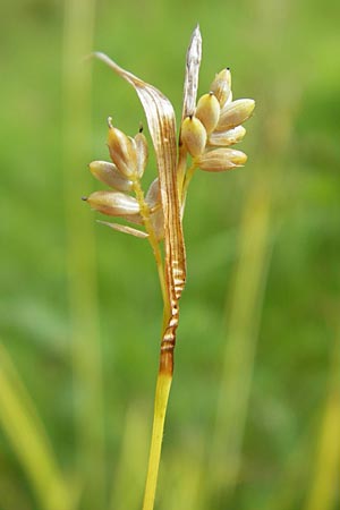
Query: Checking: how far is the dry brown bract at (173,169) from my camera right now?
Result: 88 mm
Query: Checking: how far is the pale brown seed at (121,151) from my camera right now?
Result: 89 mm
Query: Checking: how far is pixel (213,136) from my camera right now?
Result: 91 mm
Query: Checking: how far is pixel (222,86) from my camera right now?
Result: 92 mm
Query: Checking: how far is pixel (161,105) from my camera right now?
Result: 90 mm
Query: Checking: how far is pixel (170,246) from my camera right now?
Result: 87 mm
